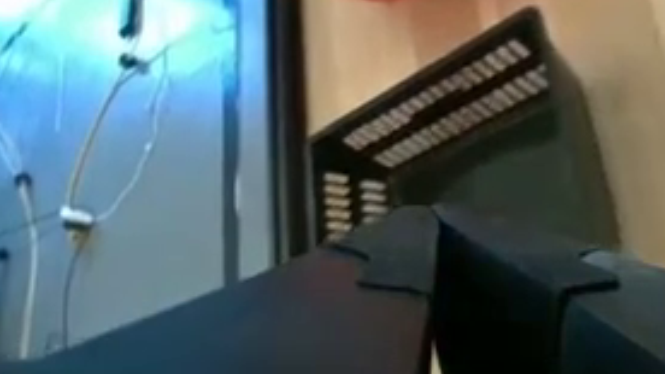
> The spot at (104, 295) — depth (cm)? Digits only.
284.7
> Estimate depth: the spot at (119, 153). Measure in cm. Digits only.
305.7
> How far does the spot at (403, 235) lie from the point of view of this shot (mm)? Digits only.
91
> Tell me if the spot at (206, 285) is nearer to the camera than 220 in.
Yes
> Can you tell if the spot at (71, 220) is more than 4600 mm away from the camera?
No
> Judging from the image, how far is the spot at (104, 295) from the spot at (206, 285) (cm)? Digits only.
66.0
